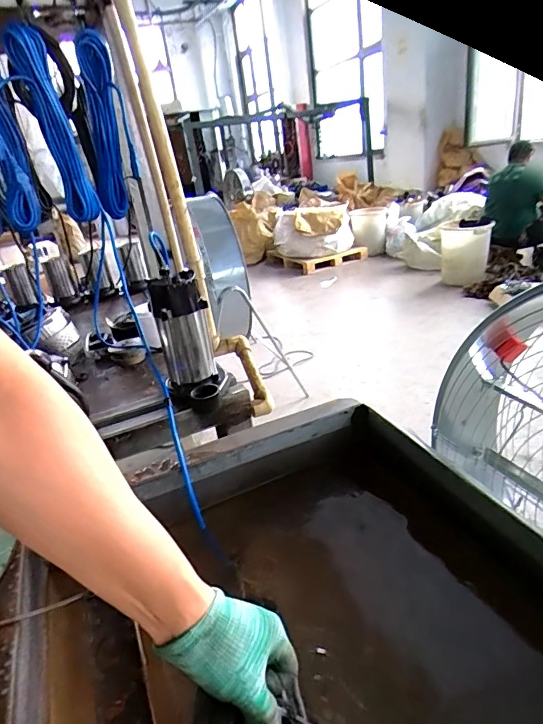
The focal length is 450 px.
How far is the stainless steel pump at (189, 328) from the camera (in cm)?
80.2
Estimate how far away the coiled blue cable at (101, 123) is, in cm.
93.7
